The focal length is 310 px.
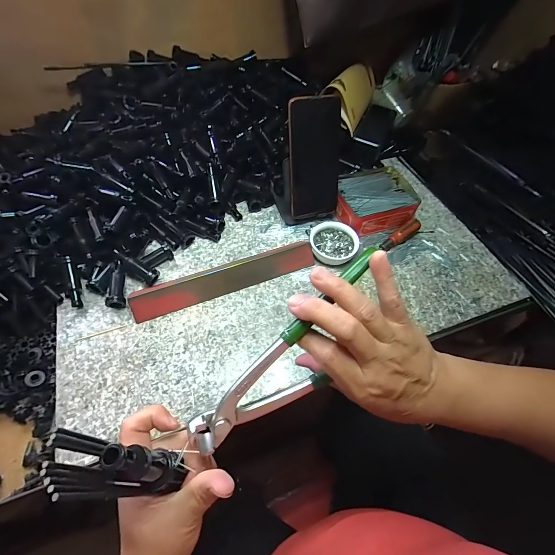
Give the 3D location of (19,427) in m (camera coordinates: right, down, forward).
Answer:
(-0.295, 0.172, 0.353)

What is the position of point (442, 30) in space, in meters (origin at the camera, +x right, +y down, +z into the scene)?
(0.327, -0.491, 0.614)

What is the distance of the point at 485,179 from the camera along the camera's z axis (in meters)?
0.553

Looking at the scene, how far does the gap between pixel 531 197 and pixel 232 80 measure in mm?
558

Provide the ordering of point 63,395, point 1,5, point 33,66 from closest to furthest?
1. point 63,395
2. point 1,5
3. point 33,66

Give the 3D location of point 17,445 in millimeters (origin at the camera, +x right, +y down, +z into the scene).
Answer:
(-287, 186, 342)

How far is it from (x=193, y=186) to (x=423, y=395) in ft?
1.428

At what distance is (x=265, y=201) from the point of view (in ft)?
1.734

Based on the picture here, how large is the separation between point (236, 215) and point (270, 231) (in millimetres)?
64

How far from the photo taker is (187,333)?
401 millimetres

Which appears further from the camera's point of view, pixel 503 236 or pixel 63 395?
pixel 503 236

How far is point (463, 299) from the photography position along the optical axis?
0.452 meters

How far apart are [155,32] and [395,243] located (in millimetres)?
548

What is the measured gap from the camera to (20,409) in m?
0.353

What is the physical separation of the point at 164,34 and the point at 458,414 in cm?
70.1

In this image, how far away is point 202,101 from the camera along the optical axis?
53.3 cm

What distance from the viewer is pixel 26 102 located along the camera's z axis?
56.5cm

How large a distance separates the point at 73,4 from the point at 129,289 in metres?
0.446

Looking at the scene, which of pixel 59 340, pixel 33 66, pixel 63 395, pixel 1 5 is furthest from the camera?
pixel 33 66

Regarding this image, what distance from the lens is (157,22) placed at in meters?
0.529

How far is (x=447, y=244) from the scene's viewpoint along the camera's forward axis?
0.513 metres

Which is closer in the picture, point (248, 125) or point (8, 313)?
point (8, 313)

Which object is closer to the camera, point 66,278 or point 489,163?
point 66,278
